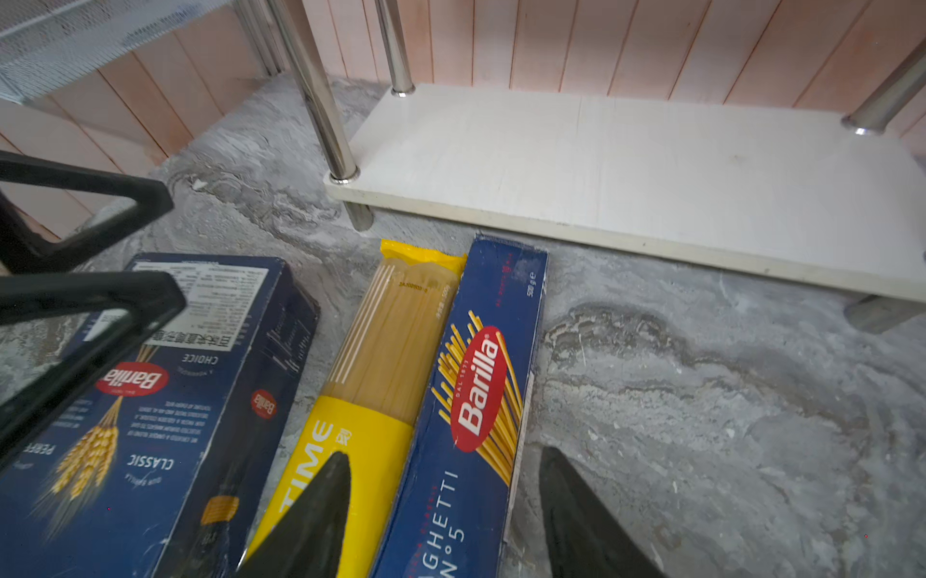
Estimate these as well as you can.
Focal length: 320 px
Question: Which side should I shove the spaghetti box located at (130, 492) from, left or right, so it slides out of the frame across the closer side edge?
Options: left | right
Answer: right

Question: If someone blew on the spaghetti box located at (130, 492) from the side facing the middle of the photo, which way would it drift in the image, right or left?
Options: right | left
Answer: left

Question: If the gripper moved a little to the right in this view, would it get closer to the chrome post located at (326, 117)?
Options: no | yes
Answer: no

